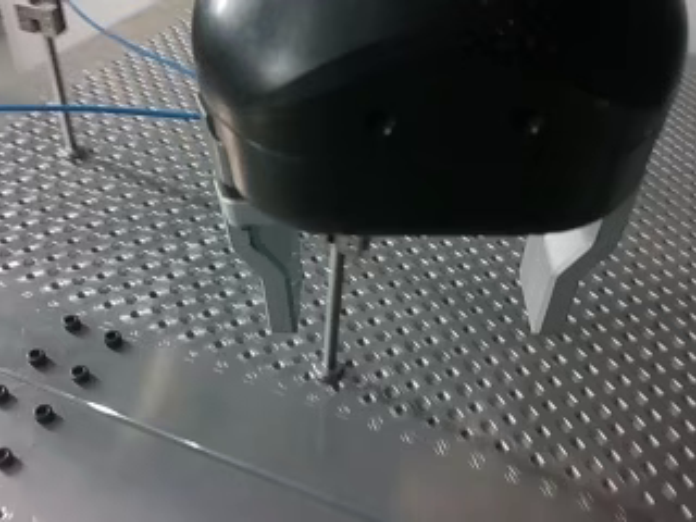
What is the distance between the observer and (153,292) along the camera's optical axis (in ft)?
1.45

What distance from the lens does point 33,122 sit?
1.916 ft

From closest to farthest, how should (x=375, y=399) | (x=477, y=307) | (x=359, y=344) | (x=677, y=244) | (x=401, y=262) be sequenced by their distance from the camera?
1. (x=375, y=399)
2. (x=359, y=344)
3. (x=477, y=307)
4. (x=401, y=262)
5. (x=677, y=244)

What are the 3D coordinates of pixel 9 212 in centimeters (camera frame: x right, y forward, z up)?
(-24.7, 49.2, 3.6)

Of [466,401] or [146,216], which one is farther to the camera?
[146,216]

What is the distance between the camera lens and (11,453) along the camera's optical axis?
13.64 inches

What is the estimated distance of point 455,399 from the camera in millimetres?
392

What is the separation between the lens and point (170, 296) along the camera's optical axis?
439mm

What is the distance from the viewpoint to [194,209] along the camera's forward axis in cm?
51.0

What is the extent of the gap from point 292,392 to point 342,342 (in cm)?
5.0

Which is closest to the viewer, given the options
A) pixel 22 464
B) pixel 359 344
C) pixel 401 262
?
pixel 22 464

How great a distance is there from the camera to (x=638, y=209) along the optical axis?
55.4 centimetres

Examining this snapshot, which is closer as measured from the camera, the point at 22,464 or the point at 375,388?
the point at 22,464

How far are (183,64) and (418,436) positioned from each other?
0.48 meters

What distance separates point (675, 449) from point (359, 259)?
0.770 feet

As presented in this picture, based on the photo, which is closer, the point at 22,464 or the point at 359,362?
the point at 22,464

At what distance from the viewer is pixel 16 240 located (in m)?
0.47

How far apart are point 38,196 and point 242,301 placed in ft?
0.63

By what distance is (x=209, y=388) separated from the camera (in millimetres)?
387

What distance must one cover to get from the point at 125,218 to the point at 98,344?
123 mm

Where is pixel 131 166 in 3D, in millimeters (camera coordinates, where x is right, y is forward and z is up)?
(-176, 546, 77)

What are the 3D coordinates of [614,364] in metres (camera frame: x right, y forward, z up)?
(0.172, 0.424, -0.067)
